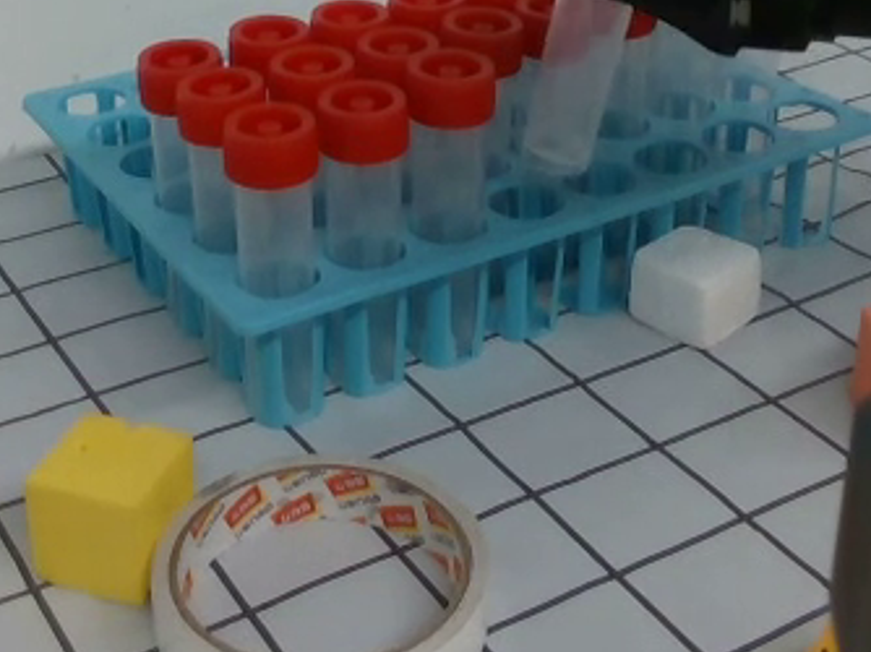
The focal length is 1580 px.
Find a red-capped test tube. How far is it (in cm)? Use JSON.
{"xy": [207, 97], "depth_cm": 51.0}
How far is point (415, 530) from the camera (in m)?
0.47
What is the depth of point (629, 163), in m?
0.60
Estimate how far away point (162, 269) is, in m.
0.60
